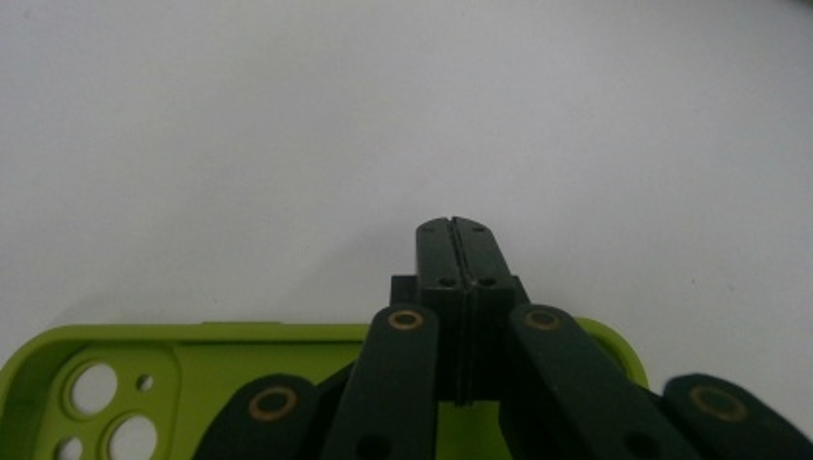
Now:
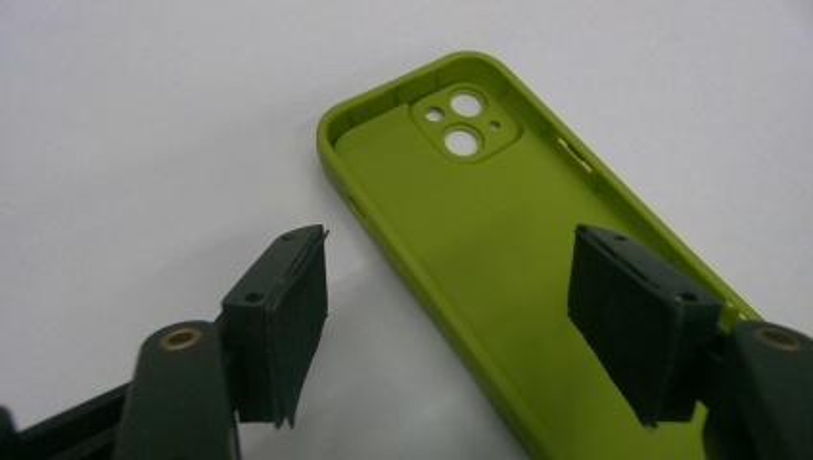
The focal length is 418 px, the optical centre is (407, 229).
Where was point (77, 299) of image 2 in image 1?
out of view
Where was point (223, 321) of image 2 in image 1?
on the gripper
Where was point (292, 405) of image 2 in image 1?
on the gripper
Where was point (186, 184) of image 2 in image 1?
out of view
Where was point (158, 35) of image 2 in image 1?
out of view
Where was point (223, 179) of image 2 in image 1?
out of view
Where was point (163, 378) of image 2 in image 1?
on the gripper
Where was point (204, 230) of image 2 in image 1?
out of view
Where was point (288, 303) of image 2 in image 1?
on the gripper
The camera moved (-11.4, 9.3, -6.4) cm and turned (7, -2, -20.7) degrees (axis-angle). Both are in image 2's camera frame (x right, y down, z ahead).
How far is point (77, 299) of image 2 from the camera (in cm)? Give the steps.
Same point in image 1: out of view, so can't triangulate
Depth: about 11.3 cm
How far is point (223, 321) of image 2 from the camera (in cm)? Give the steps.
Same point in image 1: it moves with the camera, so can't triangulate
Depth: about 6.7 cm
